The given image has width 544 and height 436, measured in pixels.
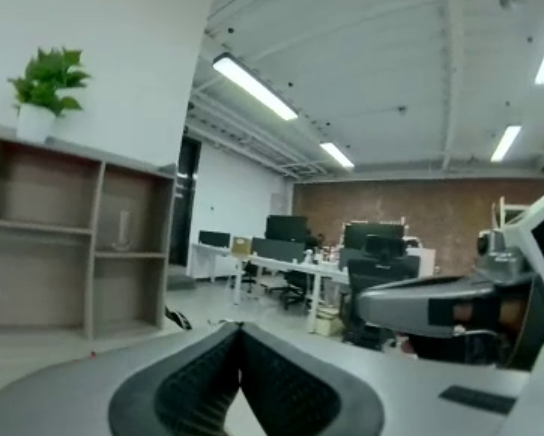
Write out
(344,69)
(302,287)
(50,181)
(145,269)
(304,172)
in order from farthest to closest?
1. (304,172)
2. (302,287)
3. (344,69)
4. (145,269)
5. (50,181)

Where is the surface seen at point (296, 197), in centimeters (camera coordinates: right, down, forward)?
(60.9, -49.4, 554.7)

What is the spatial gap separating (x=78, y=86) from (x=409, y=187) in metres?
5.23

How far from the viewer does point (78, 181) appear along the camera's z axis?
0.56m

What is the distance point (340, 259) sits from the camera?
7.825 ft

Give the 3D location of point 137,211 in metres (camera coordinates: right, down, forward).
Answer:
(-0.491, -0.024, 0.742)

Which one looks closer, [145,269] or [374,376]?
[374,376]

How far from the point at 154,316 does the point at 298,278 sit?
266.6cm

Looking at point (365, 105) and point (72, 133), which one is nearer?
point (72, 133)

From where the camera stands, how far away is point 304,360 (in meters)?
0.07

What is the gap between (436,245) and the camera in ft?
13.28

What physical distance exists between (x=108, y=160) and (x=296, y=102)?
2.85m

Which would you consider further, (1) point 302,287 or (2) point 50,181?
(1) point 302,287

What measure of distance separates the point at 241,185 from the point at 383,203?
3038 mm

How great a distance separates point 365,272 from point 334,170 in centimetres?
389.5

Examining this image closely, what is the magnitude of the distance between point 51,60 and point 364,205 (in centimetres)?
522.2

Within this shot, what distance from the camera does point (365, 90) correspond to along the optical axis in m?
2.45

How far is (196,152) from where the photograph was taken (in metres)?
3.79

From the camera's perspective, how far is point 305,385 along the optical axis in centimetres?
6.4

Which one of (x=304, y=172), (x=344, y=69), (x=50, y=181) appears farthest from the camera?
(x=304, y=172)

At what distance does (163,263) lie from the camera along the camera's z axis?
2.381 ft

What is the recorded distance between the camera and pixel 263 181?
519.5 cm

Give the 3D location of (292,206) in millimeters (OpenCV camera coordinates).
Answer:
(500, -275, 5580)
